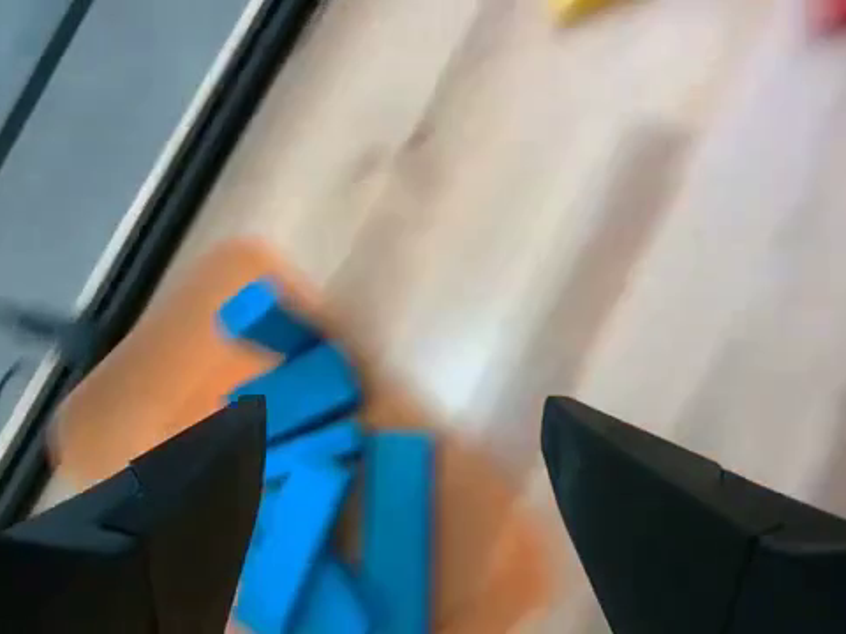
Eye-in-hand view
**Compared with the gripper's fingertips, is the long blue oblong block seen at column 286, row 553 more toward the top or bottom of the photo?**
The long blue oblong block seen at column 286, row 553 is nearer the bottom of the photo than the gripper's fingertips.

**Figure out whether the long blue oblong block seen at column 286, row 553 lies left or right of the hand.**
Should be left.

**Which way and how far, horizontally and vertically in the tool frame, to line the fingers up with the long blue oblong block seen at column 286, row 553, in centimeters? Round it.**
Go 4cm to the left and 12cm down.

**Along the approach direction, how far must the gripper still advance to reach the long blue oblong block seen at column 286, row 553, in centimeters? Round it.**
That'd be 10cm.

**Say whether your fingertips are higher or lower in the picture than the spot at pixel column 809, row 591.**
In the picture, the fingertips appear higher than the spot at pixel column 809, row 591.

